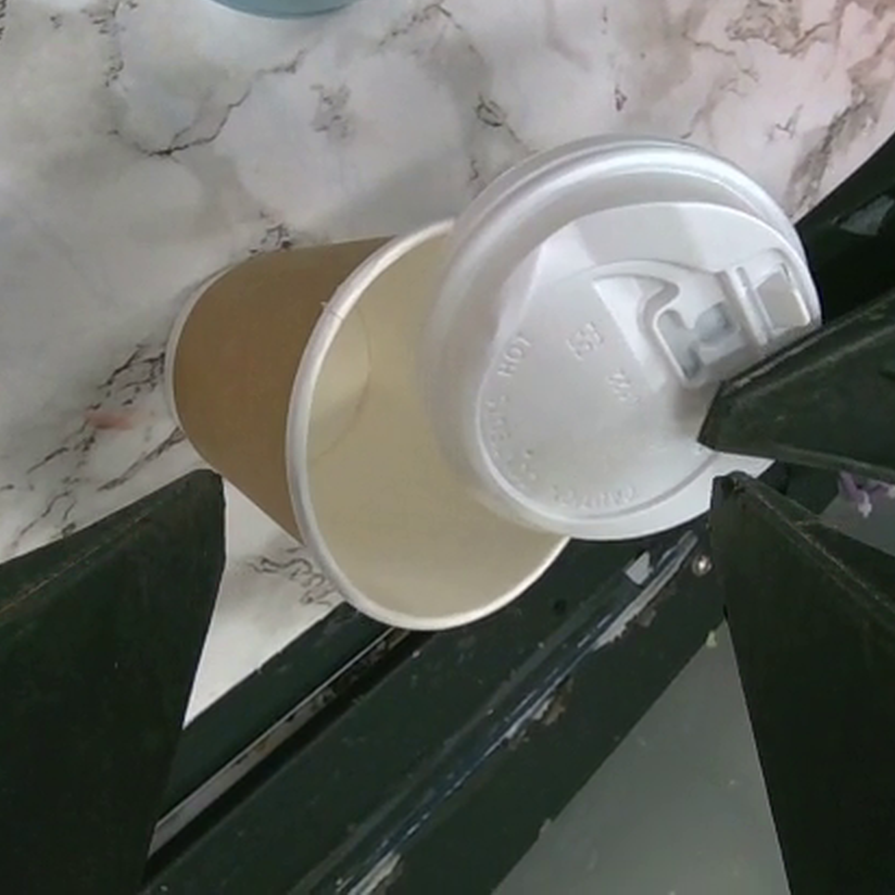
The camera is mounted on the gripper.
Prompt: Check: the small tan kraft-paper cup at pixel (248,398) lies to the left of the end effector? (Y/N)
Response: Y

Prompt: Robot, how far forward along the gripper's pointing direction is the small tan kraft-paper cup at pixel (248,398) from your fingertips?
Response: 27 mm

